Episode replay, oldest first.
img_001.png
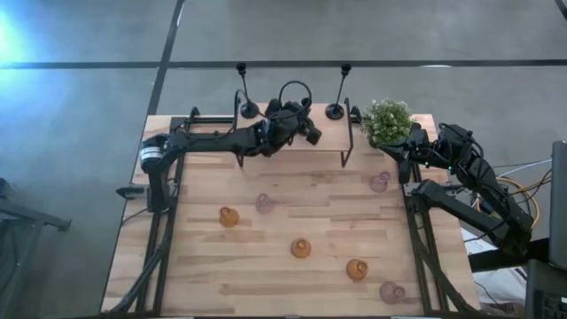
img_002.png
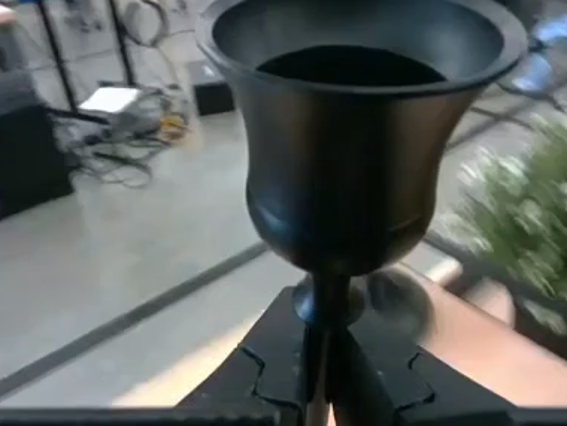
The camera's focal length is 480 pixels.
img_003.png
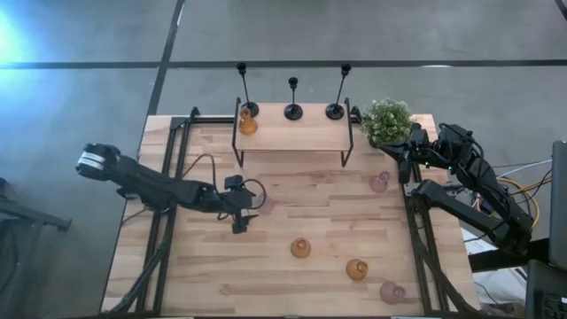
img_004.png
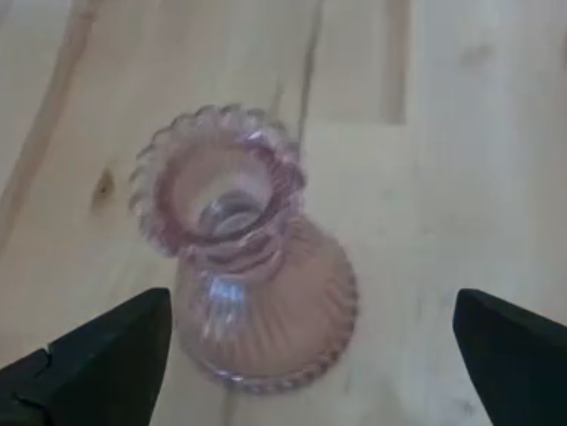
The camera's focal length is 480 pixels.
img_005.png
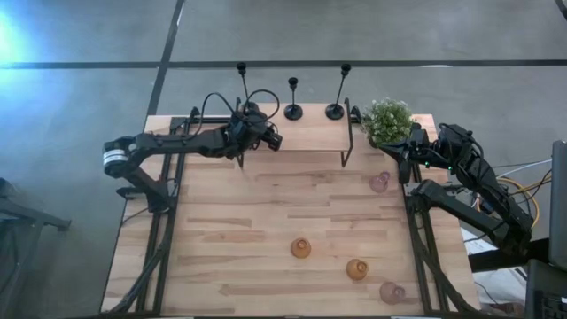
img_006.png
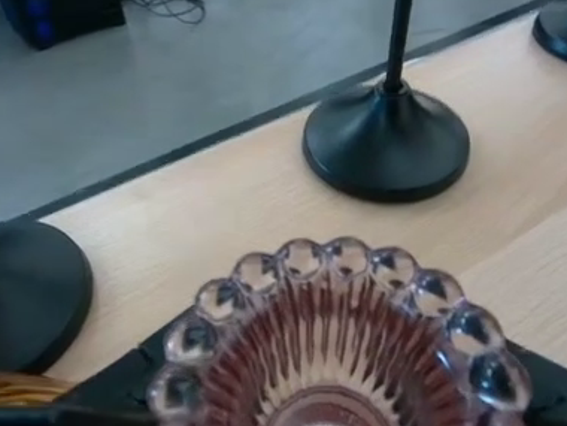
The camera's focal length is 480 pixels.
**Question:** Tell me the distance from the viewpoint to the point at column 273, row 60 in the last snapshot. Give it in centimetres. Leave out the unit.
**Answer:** 209.2

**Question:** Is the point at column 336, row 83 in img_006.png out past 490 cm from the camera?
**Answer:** No.

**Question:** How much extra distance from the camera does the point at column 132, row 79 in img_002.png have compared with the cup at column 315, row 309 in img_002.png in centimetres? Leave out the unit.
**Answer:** 316.3

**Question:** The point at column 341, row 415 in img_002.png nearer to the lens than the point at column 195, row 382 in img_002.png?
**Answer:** Yes.

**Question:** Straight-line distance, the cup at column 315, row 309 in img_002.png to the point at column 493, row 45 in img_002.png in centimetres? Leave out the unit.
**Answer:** 5.2

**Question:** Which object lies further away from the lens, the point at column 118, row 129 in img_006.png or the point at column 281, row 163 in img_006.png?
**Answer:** point at column 118, row 129 in img_006.png

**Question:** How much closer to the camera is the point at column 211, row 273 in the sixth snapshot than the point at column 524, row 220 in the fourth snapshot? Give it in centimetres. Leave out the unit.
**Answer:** 2.5

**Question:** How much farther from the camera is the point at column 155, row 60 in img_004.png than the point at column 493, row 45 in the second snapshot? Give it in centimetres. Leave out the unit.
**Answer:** 16.6

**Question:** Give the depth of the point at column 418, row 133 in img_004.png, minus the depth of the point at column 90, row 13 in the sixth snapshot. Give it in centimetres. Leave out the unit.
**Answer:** -200.4

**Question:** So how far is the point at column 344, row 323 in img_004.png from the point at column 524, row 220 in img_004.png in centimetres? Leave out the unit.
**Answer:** 8.0

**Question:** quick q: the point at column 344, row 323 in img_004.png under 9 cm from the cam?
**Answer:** No.

